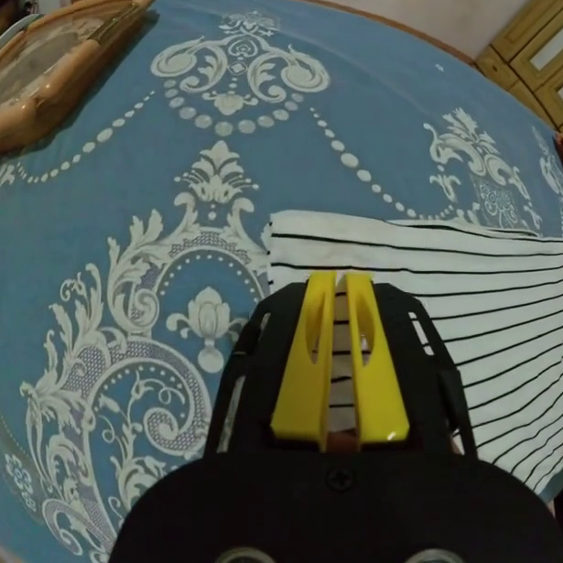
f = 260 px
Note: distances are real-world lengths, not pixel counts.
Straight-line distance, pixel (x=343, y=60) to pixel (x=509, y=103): 26 inches.
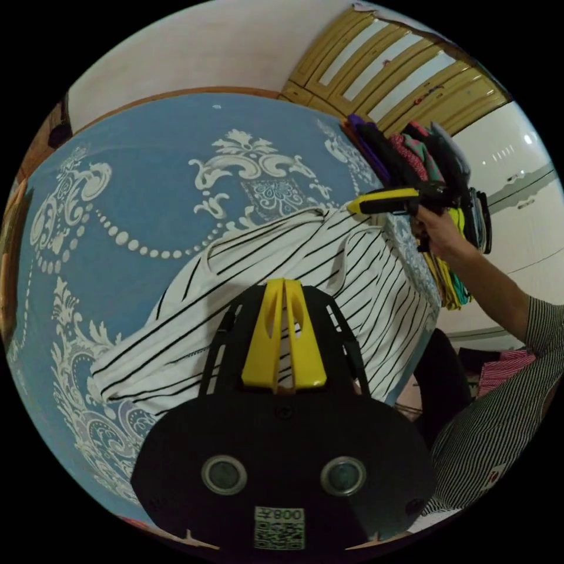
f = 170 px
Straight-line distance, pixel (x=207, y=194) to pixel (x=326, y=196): 12 inches.
